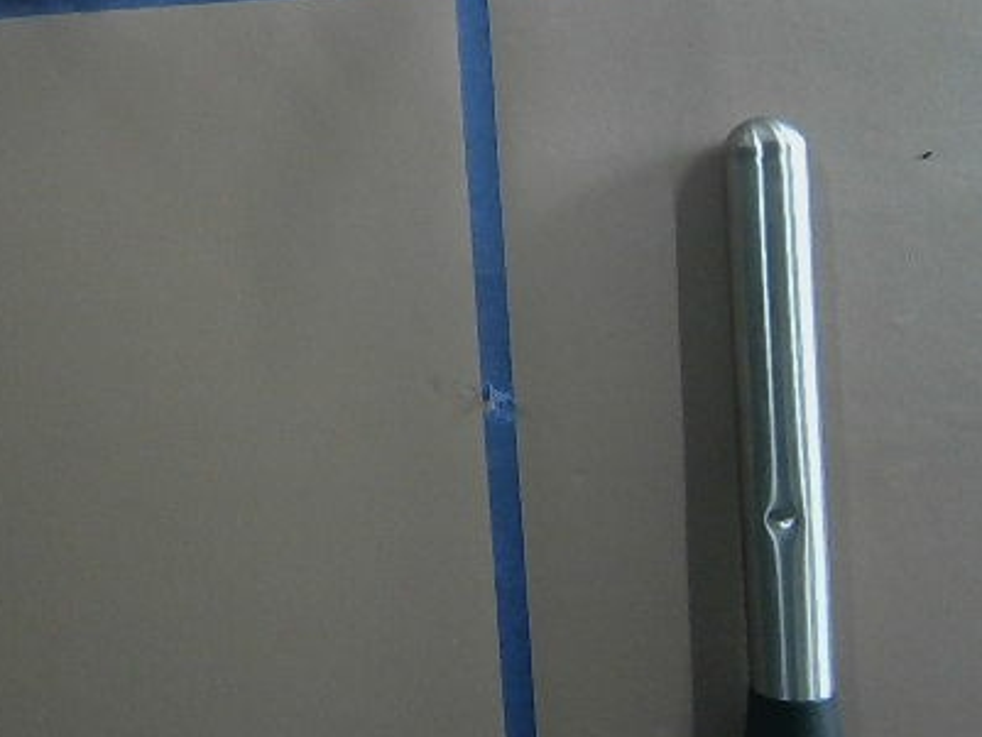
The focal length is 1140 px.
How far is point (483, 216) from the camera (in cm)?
34.8
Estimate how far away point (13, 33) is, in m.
0.343
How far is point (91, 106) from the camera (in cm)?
34.5
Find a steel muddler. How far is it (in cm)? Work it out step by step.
Location: (782, 471)
Edge pixels: (741, 470), (827, 467)
Size in the image = sqrt((827 - 741)^2 + (470 - 467)^2) = 86 px
True size ≈ 2.6 cm
Distance from the camera = focal length * true size / size in the image = 1140 * 2.6 / 86 = 34.5 cm
